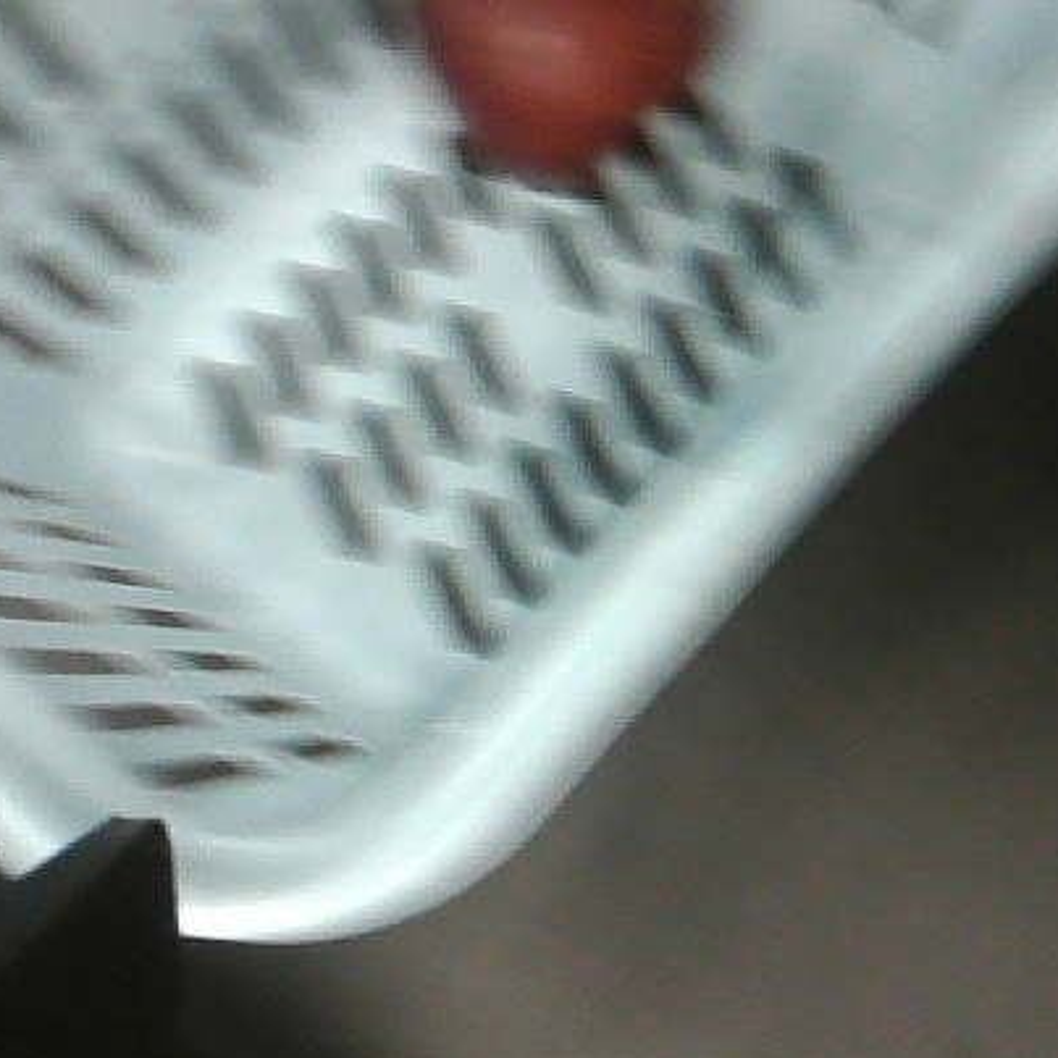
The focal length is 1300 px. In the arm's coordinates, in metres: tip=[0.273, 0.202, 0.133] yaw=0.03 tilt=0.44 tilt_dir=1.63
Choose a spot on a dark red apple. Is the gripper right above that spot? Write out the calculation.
Dark red apple: at (555, 80)
Going straight down, the gripper lands at: (650, 758)
Gap right in the image ~ -0.025 m
Gap up in the image ~ 0.161 m
Image right, in the arm's axes = (cos(yaw), sin(yaw)) = (cos(0.03), sin(0.03)) = (1.000, 0.030)
Image up, in the arm's axes = (-sin(yaw), cos(yaw)) = (-0.030, 1.000)
Move = gap right * image right + gap up * image up = -0.025 * (1.000, 0.030) + 0.161 * (-0.030, 1.000) = (-0.030, 0.160) m
New position = tip + move = (0.273, 0.202) + (-0.030, 0.160) = (0.243, 0.362) m
Distance to move = sqrt((-0.030)**2 + 0.160**2) = 0.163 m
Lined up (within 0.02 m)? 0.163 >= 0.02, so no
